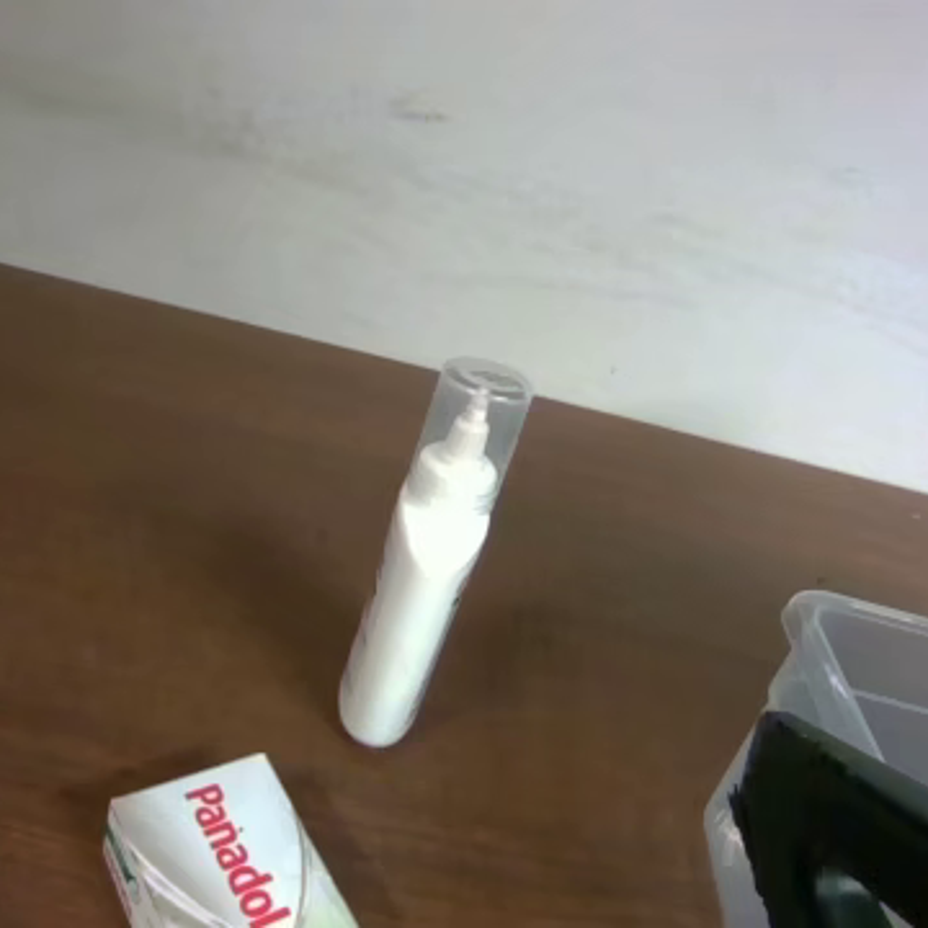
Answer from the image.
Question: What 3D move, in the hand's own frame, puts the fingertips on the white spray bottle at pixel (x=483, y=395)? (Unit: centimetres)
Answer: right 4.2, then down 2.2, then forward 16.9

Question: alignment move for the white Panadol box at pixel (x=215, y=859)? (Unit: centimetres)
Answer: left 3.5, then down 12.5

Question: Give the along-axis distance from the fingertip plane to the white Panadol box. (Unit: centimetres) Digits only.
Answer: 8.6

